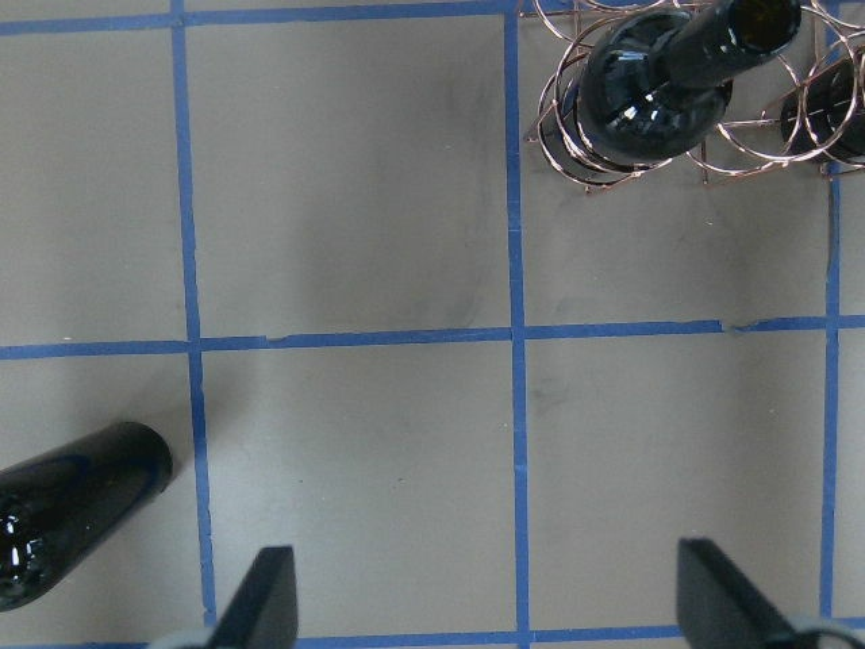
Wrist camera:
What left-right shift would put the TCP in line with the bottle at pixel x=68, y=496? Should be 22.1 centimetres left.
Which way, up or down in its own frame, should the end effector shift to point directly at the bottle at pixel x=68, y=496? Move the gripper down.
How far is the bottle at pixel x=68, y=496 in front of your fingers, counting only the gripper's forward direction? About 18.9 centimetres, forward only.
